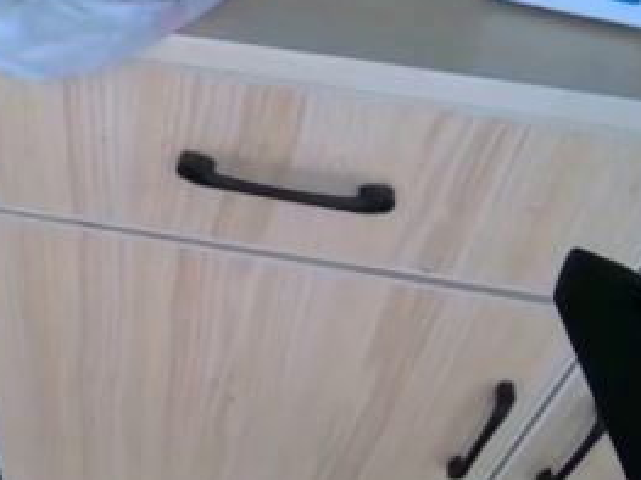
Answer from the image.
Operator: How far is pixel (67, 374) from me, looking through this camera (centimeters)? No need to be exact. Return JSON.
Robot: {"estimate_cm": 62}
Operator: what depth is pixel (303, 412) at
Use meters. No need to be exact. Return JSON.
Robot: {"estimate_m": 0.64}
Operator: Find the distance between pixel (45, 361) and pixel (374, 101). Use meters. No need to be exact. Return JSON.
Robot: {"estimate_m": 0.34}
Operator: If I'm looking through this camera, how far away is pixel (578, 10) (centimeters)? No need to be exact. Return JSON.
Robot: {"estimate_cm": 48}
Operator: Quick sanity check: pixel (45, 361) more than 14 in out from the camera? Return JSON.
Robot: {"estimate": true}
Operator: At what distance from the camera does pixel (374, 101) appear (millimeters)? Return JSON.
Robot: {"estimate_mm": 440}
